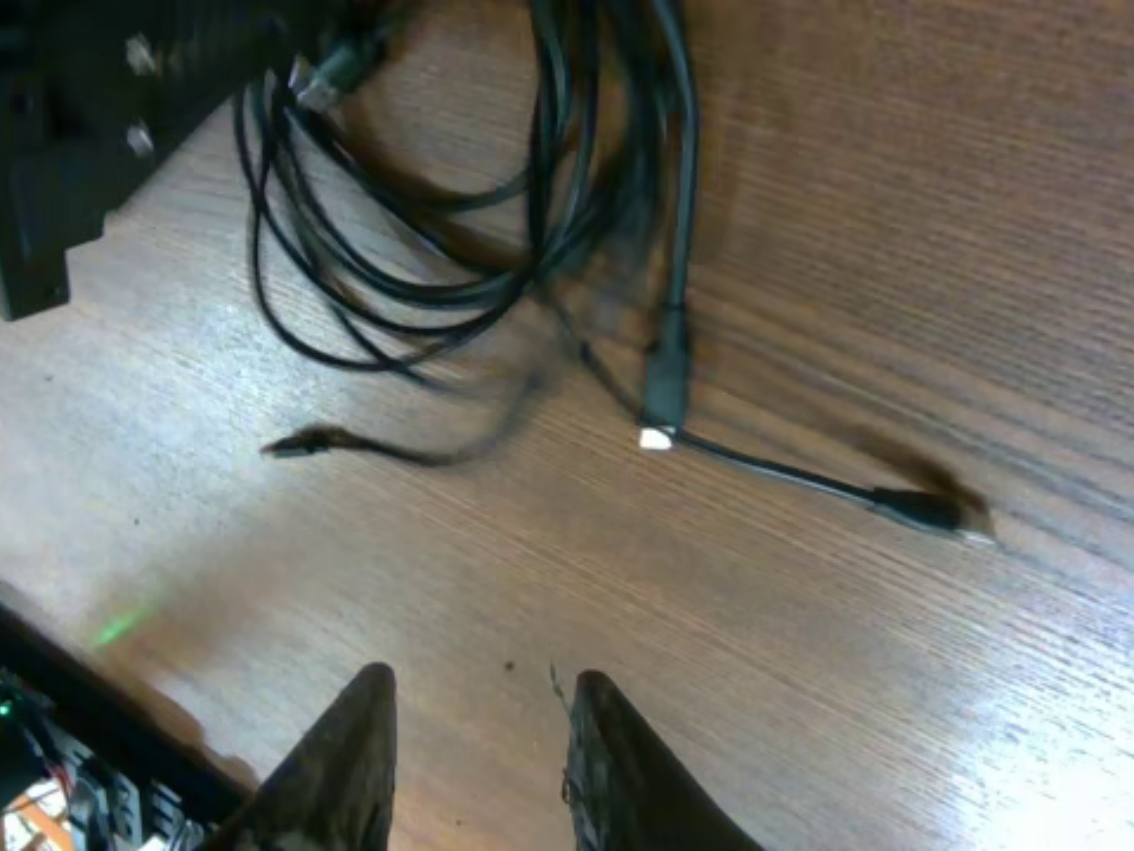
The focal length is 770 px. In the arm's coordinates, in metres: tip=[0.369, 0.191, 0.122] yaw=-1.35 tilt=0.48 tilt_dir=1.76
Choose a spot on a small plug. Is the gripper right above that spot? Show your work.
Small plug: pixel (667, 374)
Spot straight below the gripper: (723, 377)
Error right in the image: about -0.015 m
Error up in the image: about -0.002 m
Image right, in the arm's axes = (cos(yaw), sin(yaw)) = (cos(-1.35), sin(-1.35)) = (0.219, -0.976)
Image up, in the arm's axes = (-sin(yaw), cos(yaw)) = (0.976, 0.219)
Move = error right * image right + error up * image up = -0.015 * (0.219, -0.976) + (-0.002) * (0.976, 0.219) = (-0.005, 0.014) m
Goal = tip + move = (0.369, 0.191) + (-0.005, 0.014) = (0.364, 0.205) m
Length of the move = sqrt((-0.005)^2 + 0.014^2) = 0.015 m
Lined up (within 0.02 m)? 0.015 < 0.02, so yes
